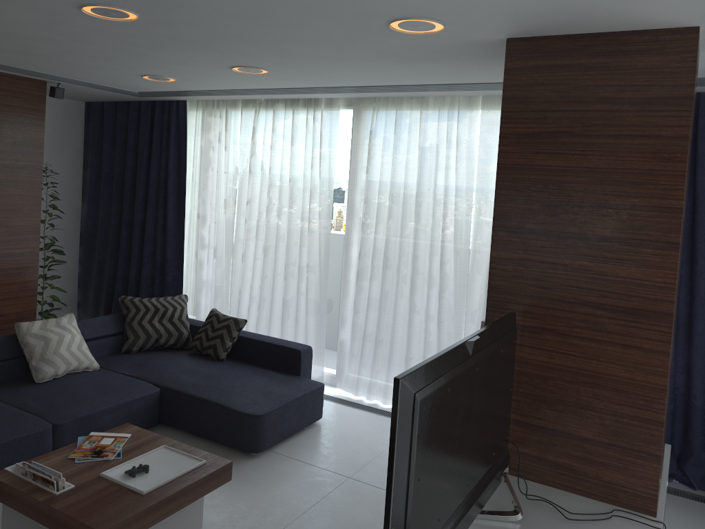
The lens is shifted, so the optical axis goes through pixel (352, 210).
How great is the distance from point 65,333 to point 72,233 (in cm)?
277

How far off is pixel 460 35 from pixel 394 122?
219 centimetres

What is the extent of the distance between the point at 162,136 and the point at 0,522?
4.01 meters

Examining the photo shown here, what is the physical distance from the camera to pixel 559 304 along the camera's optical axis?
9.02 ft

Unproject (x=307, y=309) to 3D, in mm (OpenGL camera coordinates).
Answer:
(-405, -893, -5464)

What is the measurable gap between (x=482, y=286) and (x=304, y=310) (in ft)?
5.63

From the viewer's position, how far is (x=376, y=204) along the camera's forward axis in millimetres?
5148

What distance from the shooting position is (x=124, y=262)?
657cm

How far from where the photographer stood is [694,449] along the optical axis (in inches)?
154

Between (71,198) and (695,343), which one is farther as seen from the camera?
(71,198)

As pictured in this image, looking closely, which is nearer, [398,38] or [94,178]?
[398,38]

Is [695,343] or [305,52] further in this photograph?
[695,343]

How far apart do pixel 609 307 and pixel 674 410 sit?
76.0 inches

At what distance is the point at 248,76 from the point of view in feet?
14.5

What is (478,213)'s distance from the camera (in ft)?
15.3

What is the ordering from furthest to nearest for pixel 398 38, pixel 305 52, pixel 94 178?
pixel 94 178, pixel 305 52, pixel 398 38

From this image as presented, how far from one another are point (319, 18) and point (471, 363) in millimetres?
1624

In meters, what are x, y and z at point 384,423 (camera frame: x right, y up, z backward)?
(0.25, -1.64, -4.67)

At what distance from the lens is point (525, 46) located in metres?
2.82

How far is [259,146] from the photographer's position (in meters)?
5.78

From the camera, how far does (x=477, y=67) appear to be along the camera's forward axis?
3566mm

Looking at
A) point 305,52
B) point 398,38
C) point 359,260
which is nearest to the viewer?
point 398,38

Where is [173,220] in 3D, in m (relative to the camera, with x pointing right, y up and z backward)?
(-1.84, -0.11, -6.25)
